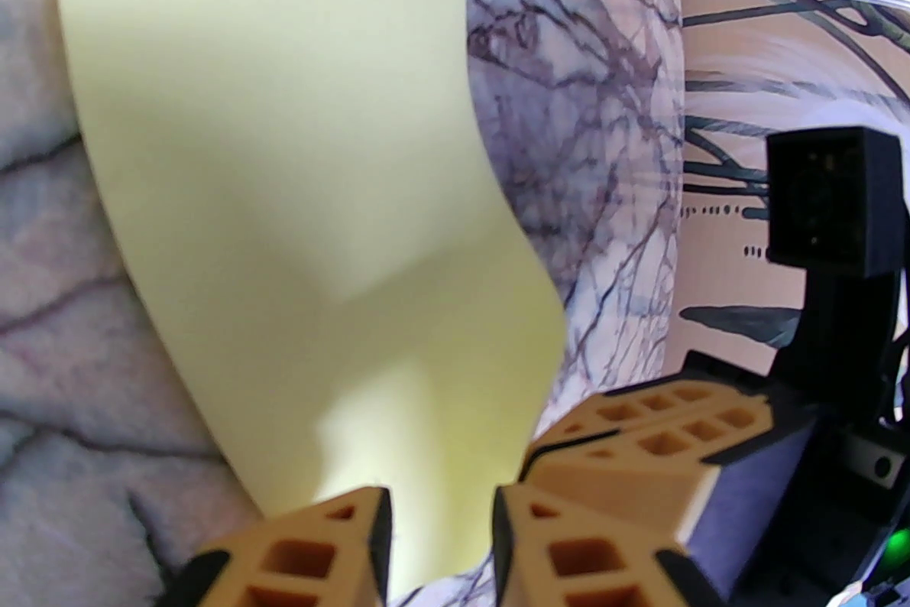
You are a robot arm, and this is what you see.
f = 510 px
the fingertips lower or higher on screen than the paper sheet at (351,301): Lower
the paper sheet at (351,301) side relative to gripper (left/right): Left
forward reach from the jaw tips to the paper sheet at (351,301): 1.0 inches
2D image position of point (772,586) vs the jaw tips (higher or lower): Lower
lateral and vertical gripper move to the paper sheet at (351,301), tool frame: Left: 0.5 inches, up: 1.1 inches
